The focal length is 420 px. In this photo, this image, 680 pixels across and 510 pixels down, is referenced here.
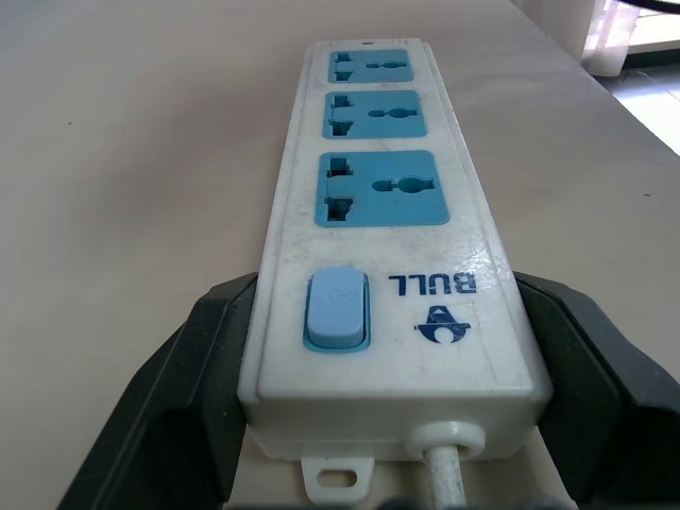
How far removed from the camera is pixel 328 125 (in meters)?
0.136

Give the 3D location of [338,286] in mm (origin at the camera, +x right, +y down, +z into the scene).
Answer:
(0, 6, 84)

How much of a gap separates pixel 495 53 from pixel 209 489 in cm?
25.8

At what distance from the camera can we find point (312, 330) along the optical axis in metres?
0.077

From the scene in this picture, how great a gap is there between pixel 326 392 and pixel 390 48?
0.161 metres

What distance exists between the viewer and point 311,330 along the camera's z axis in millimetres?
77

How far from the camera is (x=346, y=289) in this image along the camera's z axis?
83mm

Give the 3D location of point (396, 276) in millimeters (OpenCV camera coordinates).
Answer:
(12, 4, 89)

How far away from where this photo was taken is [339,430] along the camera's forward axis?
78 millimetres

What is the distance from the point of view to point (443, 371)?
73mm

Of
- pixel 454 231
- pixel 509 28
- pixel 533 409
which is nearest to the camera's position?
pixel 533 409

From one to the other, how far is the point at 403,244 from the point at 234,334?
4.2cm

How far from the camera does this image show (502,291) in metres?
0.084

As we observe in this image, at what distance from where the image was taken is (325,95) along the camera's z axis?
0.153 meters

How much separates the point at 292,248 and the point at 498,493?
0.219 feet

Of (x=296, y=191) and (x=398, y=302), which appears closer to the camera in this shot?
(x=398, y=302)

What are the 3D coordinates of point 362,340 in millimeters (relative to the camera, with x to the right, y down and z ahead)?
(4, 16, 78)

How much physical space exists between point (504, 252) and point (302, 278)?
0.148 feet

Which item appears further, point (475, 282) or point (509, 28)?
point (509, 28)

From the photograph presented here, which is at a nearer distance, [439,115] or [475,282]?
[475,282]

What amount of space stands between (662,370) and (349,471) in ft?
0.199

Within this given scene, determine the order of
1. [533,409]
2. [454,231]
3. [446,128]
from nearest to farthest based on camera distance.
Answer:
[533,409] < [454,231] < [446,128]

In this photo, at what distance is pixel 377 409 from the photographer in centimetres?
7.3
